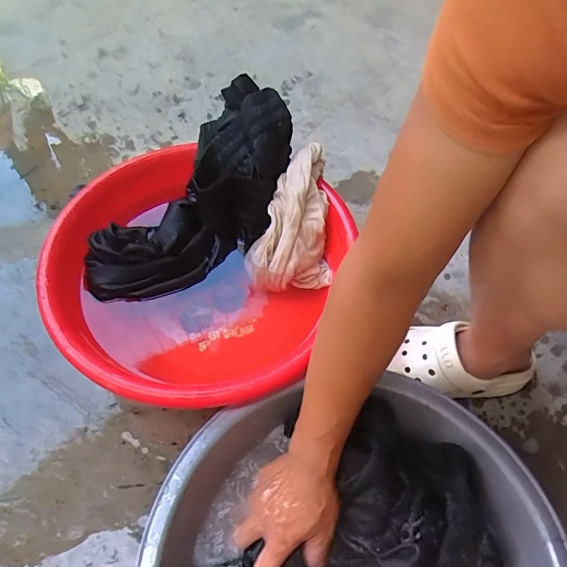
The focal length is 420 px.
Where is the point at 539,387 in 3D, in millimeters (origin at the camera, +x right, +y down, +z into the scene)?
(329, 134, 541)

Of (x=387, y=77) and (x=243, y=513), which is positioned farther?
(x=387, y=77)

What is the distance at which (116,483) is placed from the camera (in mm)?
468

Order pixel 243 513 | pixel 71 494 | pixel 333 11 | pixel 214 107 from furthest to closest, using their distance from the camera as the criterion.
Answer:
pixel 333 11
pixel 214 107
pixel 71 494
pixel 243 513

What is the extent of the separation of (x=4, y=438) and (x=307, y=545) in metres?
0.360

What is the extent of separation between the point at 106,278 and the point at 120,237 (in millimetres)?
51

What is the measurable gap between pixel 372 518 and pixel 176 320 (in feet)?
1.042

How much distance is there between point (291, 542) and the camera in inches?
15.37

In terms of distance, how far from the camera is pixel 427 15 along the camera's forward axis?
104.9 centimetres

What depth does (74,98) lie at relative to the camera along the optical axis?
0.843 m

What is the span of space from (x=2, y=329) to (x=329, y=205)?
457 mm

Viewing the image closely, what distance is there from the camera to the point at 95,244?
0.490 metres

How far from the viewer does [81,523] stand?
0.446 metres

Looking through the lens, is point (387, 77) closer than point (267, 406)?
No

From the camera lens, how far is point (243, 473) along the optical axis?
44.0 centimetres

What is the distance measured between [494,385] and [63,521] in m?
0.500

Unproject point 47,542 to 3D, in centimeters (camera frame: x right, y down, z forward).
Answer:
(-24.4, 26.8, 43.5)

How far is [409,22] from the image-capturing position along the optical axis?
3.307ft

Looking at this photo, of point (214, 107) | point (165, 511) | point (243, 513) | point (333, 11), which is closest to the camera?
point (165, 511)

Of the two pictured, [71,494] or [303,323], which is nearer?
[71,494]

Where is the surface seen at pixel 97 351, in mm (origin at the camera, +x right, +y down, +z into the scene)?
(-187, 68, 423)

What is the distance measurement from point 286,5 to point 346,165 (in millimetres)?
564

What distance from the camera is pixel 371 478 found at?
1.287ft
